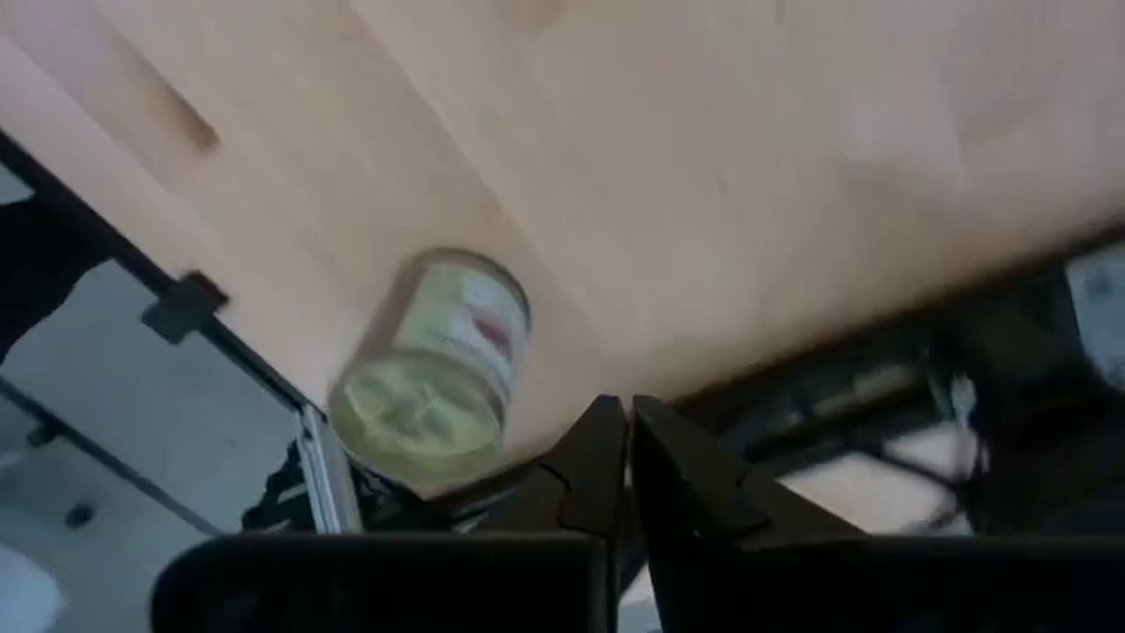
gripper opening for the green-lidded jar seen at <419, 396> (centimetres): 6.6
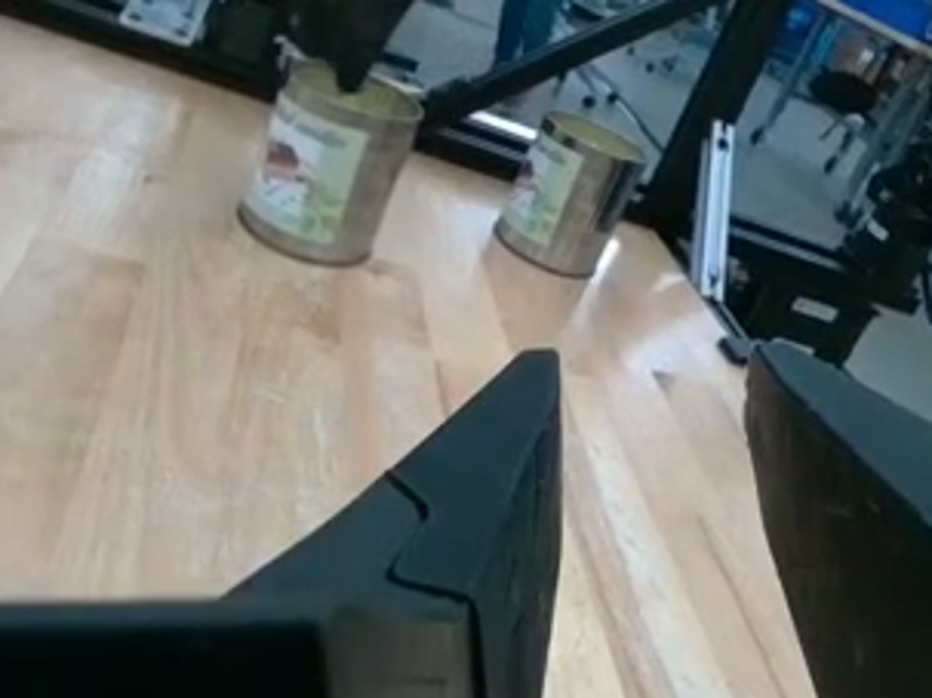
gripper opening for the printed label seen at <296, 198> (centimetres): 4.8
